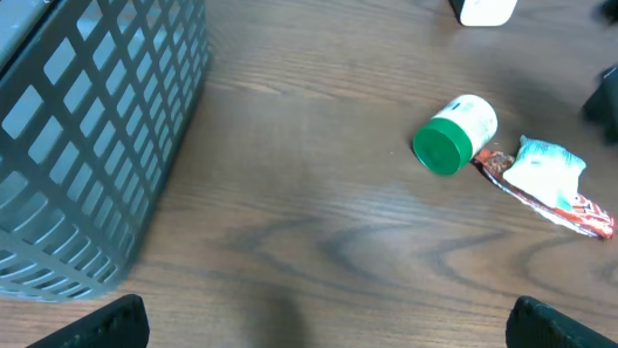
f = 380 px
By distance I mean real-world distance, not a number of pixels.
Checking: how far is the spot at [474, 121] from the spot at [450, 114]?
~3.0 cm
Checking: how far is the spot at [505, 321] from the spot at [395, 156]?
~21.9 cm
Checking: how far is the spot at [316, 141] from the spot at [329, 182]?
~6.1 cm
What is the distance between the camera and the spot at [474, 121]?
~42.7 cm
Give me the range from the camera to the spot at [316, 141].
~48.0 cm
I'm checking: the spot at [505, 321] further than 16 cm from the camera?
yes
